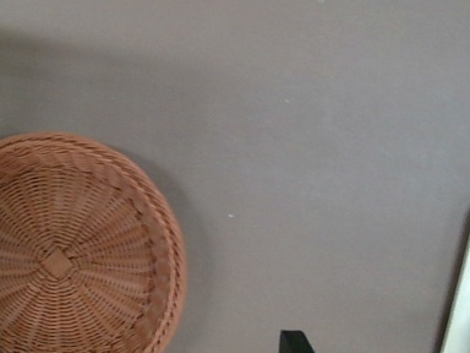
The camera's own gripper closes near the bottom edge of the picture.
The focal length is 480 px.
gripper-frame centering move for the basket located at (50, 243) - Left by 13 centimetres; down by 7 centimetres.
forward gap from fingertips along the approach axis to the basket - 37 centimetres.
